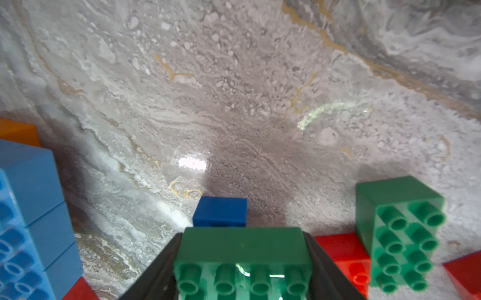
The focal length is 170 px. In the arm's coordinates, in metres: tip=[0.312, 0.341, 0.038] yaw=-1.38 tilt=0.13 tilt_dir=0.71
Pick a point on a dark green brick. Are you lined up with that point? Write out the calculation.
Dark green brick: at (242, 250)
Going straight down, the gripper lands at: (241, 243)
Offset right in the image ≈ 0.001 m
Offset up in the image ≈ 0.010 m, ignoring height (the point only appears below the landing spot because of the viewpoint)
Image right, in the arm's axes = (cos(yaw), sin(yaw)) = (cos(-1.38), sin(-1.38)) = (0.190, -0.982)
Image up, in the arm's axes = (-sin(yaw), cos(yaw)) = (0.982, 0.190)
Move = offset right * image right + offset up * image up = 0.001 * (0.190, -0.982) + 0.010 * (0.982, 0.190) = (0.010, 0.001) m
Target = tip + move = (0.312, 0.341) + (0.010, 0.001) = (0.322, 0.342) m
Length of the move = sqrt(0.010^2 + 0.001^2) = 0.010 m
Lined up (within 0.02 m)? 0.010 < 0.02, so yes
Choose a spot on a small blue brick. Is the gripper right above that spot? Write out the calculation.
Small blue brick: at (219, 211)
Going straight down, the gripper lands at: (241, 243)
Offset right in the image ≈ -0.014 m
Offset up in the image ≈ 0.010 m
Image right, in the arm's axes = (cos(yaw), sin(yaw)) = (cos(-1.38), sin(-1.38)) = (0.190, -0.982)
Image up, in the arm's axes = (-sin(yaw), cos(yaw)) = (0.982, 0.190)
Move = offset right * image right + offset up * image up = -0.014 * (0.190, -0.982) + 0.010 * (0.982, 0.190) = (0.007, 0.016) m
Target = tip + move = (0.312, 0.341) + (0.007, 0.016) = (0.319, 0.357) m
Length of the move = sqrt(0.007^2 + 0.016^2) = 0.017 m
Lined up (within 0.02 m)? 0.017 < 0.02, so yes
